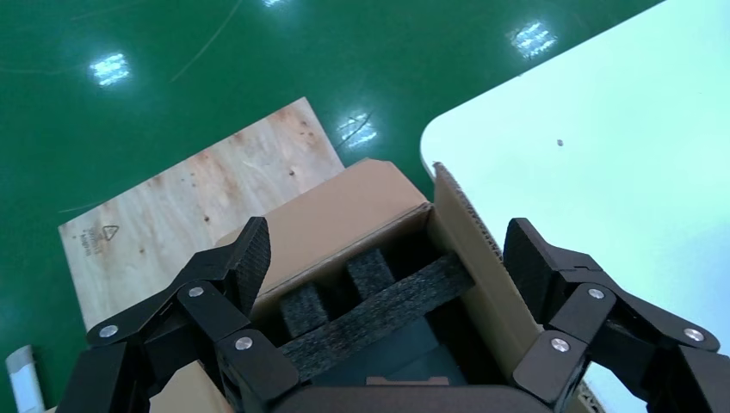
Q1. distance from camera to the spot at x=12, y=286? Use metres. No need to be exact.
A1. Around 0.40 metres

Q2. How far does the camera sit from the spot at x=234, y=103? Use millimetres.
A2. Around 429 millimetres

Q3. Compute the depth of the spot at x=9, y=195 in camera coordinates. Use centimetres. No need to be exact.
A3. Around 42 centimetres

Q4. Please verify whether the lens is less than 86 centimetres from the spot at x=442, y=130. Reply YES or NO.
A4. YES

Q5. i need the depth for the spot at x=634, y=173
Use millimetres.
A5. Around 391 millimetres

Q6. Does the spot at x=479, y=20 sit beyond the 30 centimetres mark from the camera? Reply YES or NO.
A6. YES

